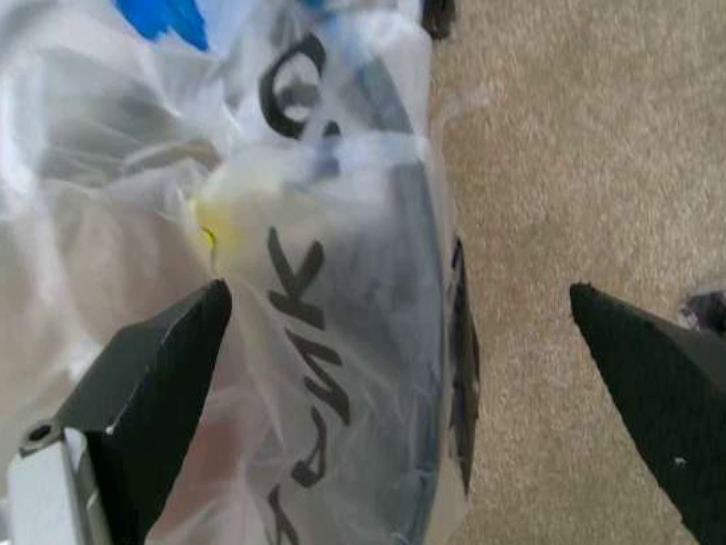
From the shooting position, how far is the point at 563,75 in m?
0.375

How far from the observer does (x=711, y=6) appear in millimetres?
348

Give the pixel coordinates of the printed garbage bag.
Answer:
(318, 303)

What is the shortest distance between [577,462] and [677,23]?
274 millimetres

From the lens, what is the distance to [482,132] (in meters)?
0.388

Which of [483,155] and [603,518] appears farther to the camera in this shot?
[483,155]

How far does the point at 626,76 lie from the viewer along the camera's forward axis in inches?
14.16

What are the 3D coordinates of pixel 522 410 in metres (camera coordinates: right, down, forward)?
(0.124, 0.081, 0.337)

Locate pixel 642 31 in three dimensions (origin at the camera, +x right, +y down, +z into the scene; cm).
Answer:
(22.8, -14.7, 36.1)

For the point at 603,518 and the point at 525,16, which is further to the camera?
the point at 525,16

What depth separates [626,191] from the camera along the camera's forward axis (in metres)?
0.347

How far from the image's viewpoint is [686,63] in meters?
0.348

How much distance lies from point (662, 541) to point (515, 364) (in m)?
0.130

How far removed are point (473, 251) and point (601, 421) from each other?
138 mm

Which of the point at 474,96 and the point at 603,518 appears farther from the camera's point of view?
the point at 474,96

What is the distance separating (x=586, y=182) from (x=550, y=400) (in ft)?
0.446

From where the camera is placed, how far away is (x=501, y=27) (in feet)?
1.298

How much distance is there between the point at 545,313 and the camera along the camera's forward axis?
34.8 centimetres
